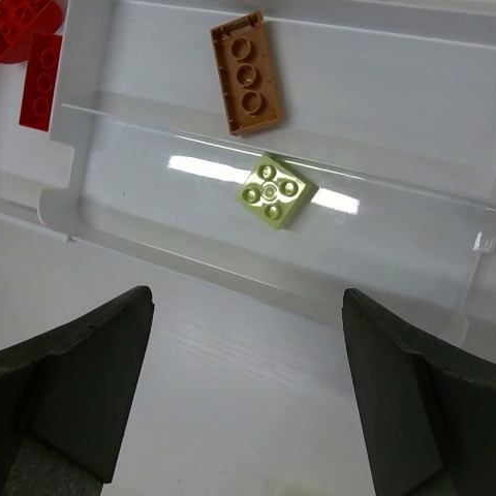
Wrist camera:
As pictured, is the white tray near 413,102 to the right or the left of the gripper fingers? right
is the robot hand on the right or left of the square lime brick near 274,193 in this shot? left
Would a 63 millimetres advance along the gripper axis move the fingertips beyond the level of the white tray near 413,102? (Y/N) N
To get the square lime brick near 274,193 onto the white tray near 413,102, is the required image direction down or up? up
